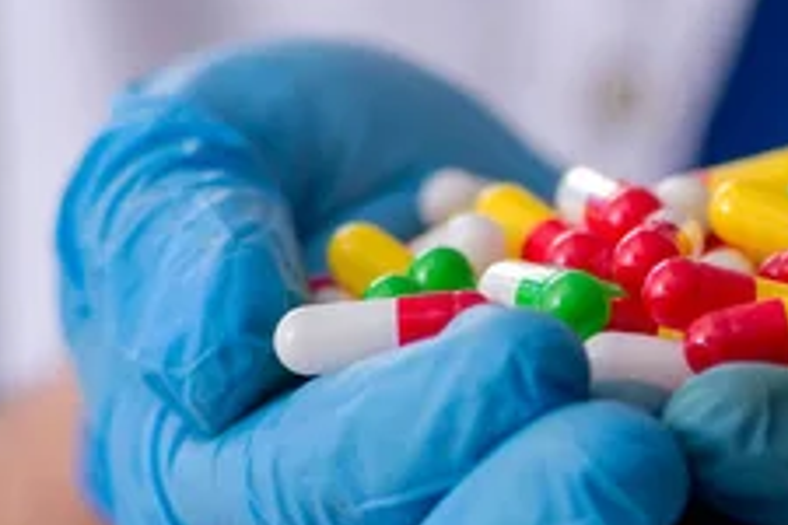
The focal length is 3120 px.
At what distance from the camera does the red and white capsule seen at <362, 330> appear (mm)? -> 291 mm
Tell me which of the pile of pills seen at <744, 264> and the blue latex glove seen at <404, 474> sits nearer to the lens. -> The blue latex glove
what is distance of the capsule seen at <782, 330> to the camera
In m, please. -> 0.290 m
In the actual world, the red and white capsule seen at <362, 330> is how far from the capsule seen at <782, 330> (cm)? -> 3.9 cm
